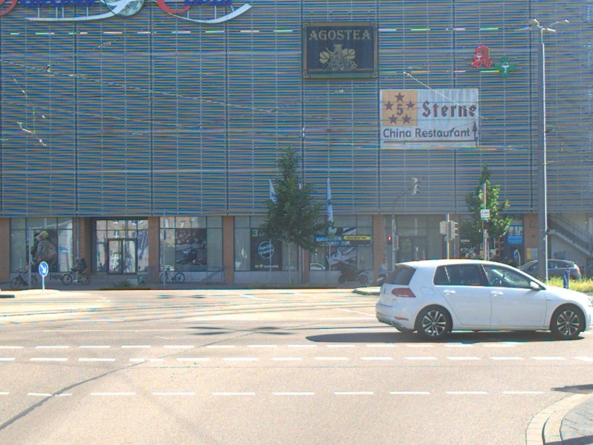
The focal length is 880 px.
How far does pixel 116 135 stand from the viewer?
206 ft

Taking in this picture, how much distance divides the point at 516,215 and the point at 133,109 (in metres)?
28.1

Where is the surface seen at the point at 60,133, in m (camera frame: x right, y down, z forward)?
(-16.74, -6.01, 62.76)

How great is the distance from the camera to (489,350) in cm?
1462

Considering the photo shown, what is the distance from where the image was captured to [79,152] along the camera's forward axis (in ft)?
206

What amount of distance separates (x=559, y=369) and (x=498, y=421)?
411 centimetres

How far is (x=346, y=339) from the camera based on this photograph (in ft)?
52.8

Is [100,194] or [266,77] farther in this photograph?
[266,77]

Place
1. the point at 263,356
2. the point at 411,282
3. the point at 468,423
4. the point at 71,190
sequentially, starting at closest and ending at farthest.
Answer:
the point at 468,423
the point at 263,356
the point at 411,282
the point at 71,190

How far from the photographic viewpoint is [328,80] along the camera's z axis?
63.0 m

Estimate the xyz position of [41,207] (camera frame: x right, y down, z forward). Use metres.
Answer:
(-18.15, -1.02, 62.53)

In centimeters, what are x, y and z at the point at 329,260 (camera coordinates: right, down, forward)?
(230, 262, 6310)

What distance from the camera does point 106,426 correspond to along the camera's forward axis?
786 cm

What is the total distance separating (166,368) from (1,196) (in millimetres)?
54511

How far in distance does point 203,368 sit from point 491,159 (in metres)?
53.4

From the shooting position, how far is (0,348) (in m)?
13.9

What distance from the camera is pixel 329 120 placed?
6289 centimetres

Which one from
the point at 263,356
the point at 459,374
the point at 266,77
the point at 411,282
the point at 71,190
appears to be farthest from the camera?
the point at 266,77

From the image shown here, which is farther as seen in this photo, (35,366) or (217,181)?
(217,181)

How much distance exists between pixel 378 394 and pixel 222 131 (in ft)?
177

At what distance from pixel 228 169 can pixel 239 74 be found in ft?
21.1

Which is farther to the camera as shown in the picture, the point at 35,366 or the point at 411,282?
the point at 411,282

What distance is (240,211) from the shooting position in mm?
62535
